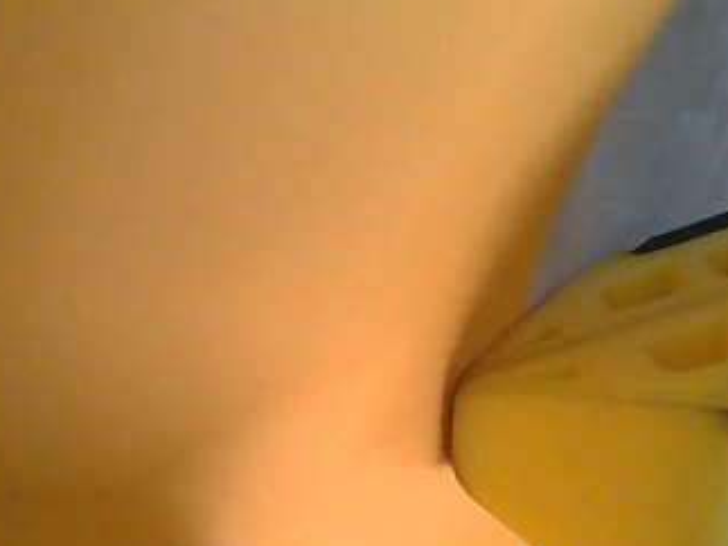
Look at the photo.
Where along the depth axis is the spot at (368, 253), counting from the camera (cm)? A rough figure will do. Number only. 10
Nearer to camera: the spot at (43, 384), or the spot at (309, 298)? spot at (43, 384)
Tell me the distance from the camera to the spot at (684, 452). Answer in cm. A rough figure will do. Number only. 10
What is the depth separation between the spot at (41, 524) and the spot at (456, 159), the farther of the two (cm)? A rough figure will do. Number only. 4
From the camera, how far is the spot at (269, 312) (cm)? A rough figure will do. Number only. 9
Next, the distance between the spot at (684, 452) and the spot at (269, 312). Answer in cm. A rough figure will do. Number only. 4
